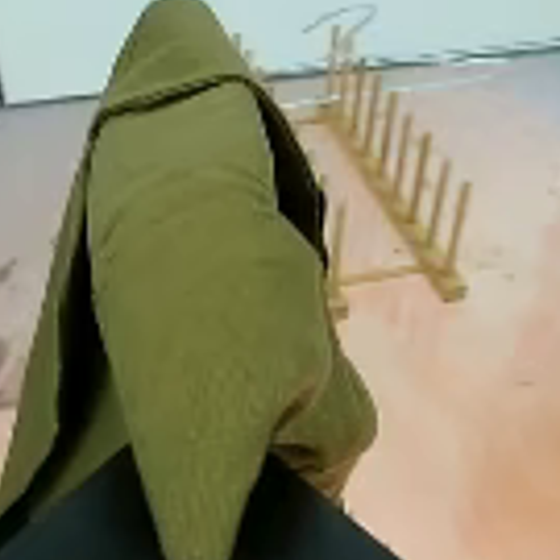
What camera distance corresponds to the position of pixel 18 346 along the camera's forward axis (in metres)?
0.73

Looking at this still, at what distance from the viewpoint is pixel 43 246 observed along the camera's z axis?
84.2 centimetres

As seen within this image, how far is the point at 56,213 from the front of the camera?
0.89 m

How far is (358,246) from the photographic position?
866 mm

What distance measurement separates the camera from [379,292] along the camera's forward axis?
2.666ft
